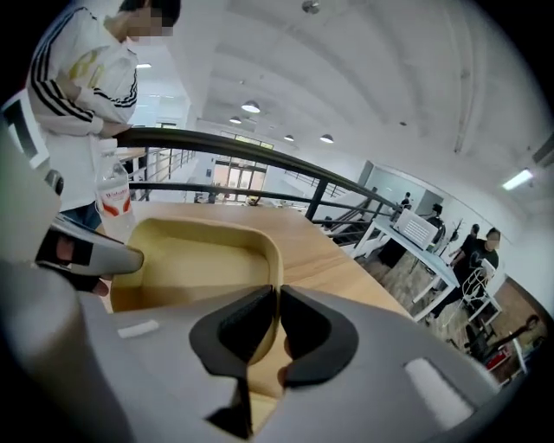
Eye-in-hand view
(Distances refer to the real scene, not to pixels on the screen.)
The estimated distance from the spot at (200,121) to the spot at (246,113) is 1.92m.
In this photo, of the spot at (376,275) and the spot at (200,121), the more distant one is the spot at (200,121).
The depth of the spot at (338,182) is 0.87m.
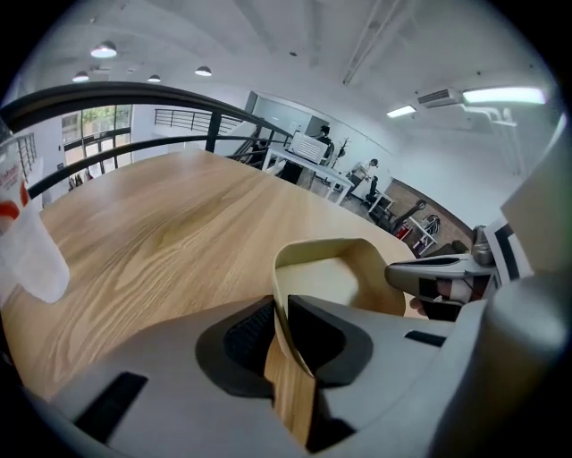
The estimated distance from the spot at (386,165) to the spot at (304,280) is 5.10m.
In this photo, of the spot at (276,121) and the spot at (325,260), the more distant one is the spot at (276,121).
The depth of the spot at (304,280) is 0.14m.
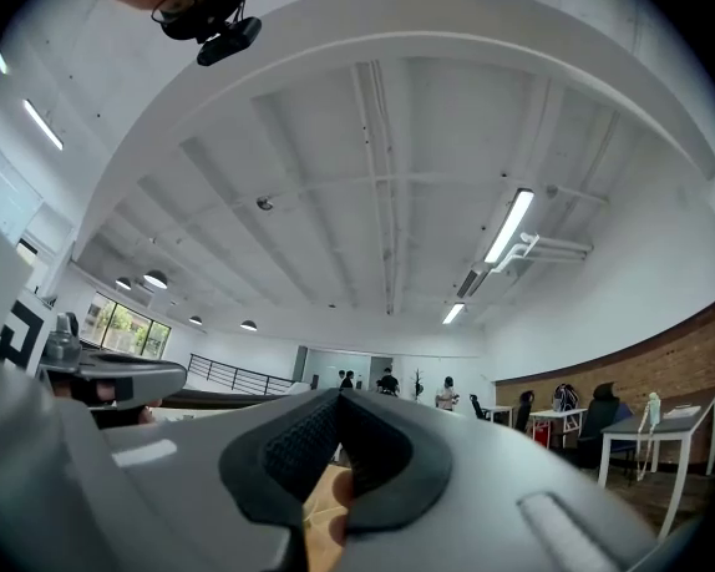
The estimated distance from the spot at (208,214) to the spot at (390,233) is 2.94m.
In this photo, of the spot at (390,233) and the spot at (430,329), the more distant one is the spot at (430,329).
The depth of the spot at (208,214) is 2.49m.
